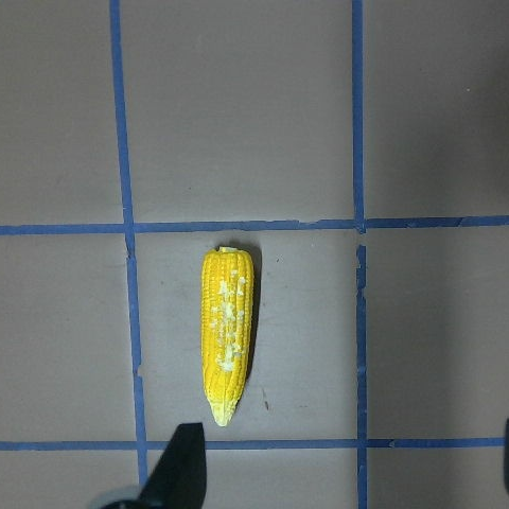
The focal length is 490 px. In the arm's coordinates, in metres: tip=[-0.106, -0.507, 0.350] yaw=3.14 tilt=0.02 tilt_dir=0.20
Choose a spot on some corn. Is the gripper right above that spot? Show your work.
Corn: pixel (228, 265)
Going straight down, the gripper lands at: (330, 273)
Error right in the image ≈ -0.099 m
Error up in the image ≈ 0.015 m
Image right, in the arm's axes = (cos(yaw), sin(yaw)) = (cos(3.14), sin(3.14)) = (-1.000, 0.002)
Image up, in the arm's axes = (-sin(yaw), cos(yaw)) = (-0.002, -1.000)
Move = error right * image right + error up * image up = -0.099 * (-1.000, 0.002) + 0.015 * (-0.002, -1.000) = (0.099, -0.015) m
Target = tip + move = (-0.106, -0.507) + (0.099, -0.015) = (-0.007, -0.522) m
Length of the move = sqrt(0.099^2 + (-0.015)^2) = 0.100 m
Lined up (within 0.02 m)? 0.100 >= 0.02, so no
